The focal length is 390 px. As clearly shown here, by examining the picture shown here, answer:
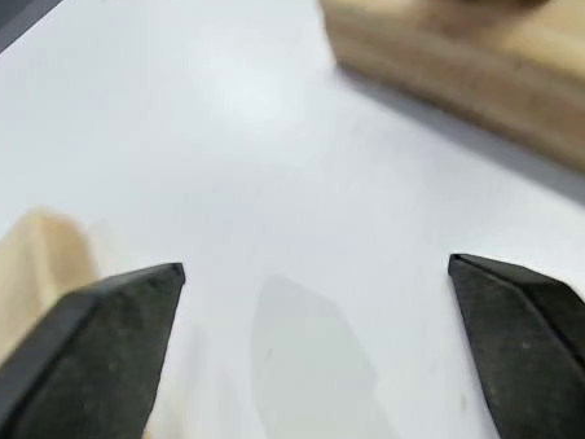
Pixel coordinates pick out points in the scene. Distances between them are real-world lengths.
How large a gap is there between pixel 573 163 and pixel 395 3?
74mm

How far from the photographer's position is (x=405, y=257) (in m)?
0.115

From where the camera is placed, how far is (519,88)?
0.109 meters

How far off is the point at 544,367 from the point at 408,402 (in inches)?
1.65

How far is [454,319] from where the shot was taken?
0.101 meters

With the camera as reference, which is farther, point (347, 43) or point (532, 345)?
point (347, 43)

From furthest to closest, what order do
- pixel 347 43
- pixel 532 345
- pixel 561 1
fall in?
pixel 347 43 → pixel 561 1 → pixel 532 345

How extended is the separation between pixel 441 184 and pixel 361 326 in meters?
0.051

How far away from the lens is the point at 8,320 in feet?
0.425

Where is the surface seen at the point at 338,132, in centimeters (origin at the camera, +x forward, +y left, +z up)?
(15.2, -1.7, 3.3)

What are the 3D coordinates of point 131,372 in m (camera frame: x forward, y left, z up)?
(0.072, 0.031, -0.029)

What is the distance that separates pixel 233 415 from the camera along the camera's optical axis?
0.358 ft

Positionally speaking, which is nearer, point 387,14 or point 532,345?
point 532,345

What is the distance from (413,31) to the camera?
127mm

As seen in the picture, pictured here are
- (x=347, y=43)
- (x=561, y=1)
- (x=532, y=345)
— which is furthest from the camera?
(x=347, y=43)

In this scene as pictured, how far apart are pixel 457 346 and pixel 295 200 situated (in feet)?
0.237

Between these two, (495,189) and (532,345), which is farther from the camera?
(495,189)

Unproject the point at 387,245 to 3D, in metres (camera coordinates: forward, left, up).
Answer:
(0.119, -0.029, -0.008)

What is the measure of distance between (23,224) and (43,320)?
0.116 meters

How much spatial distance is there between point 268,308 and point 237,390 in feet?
0.086

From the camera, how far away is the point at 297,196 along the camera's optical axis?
0.143m

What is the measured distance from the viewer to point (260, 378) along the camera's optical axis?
0.112m

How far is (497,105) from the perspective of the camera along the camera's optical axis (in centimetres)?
11.9
